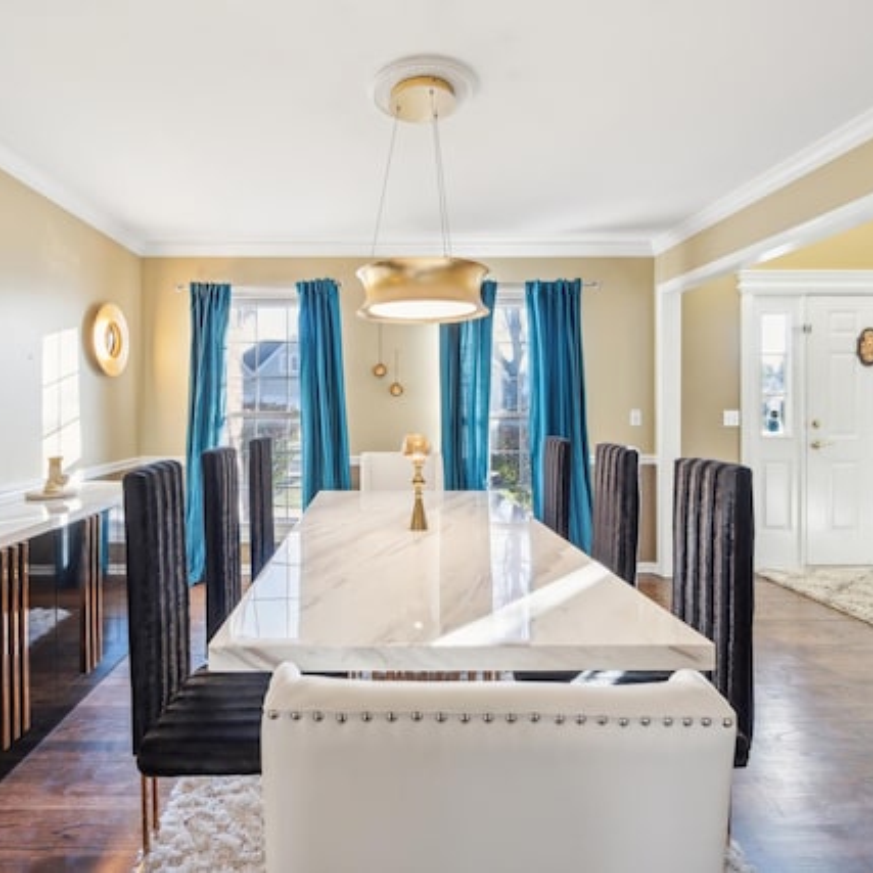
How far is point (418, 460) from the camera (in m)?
2.29
